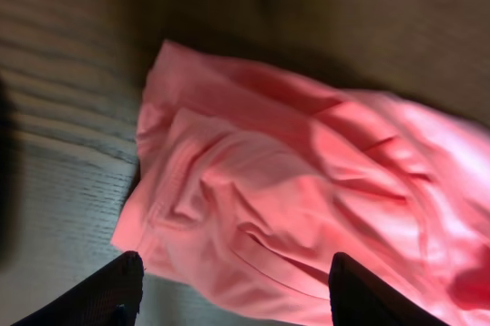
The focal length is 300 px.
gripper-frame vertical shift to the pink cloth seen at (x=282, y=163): 0.2 cm up
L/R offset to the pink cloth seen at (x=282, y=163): 2.8 cm to the right
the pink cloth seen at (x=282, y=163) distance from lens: 15.9 cm
